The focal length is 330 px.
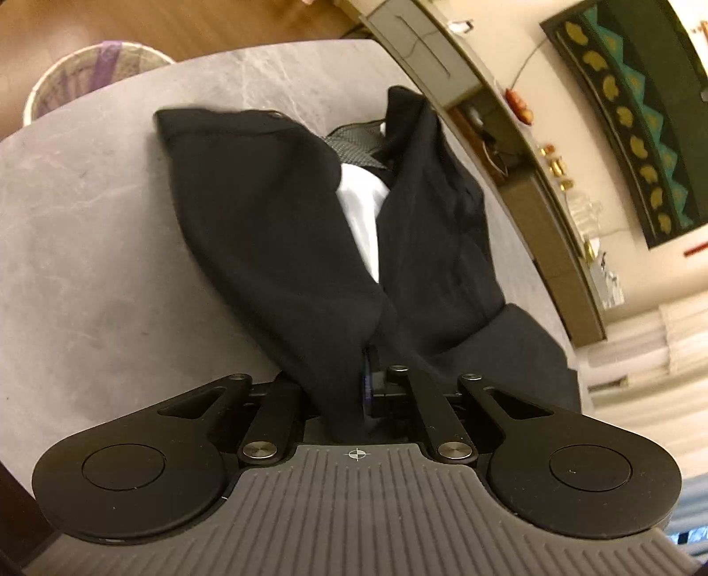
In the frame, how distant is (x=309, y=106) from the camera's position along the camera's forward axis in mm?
316

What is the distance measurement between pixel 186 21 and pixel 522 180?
169.4cm

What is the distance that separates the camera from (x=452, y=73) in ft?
4.37

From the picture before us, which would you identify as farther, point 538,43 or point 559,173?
point 559,173

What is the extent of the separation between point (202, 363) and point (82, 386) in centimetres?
7.3

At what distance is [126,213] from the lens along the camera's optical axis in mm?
159

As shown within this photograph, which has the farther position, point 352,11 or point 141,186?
point 352,11

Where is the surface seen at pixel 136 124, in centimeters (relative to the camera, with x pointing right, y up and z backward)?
(-15.4, 10.9, -17.2)

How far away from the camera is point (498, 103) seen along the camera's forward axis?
153.6cm

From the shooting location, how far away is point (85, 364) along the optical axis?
12.2cm

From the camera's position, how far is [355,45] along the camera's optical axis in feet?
1.43

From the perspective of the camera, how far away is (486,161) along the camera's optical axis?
156.3 cm

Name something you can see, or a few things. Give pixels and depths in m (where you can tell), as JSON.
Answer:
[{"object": "worktop", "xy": [89, 222], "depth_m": 0.141}, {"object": "trousers", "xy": [283, 231]}]

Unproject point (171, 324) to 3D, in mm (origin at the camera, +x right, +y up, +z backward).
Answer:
(-105, -23, -165)

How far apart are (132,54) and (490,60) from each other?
1.81 metres

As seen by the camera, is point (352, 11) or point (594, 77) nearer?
point (594, 77)

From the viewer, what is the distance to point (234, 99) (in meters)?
0.25

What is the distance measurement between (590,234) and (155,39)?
242.9 centimetres
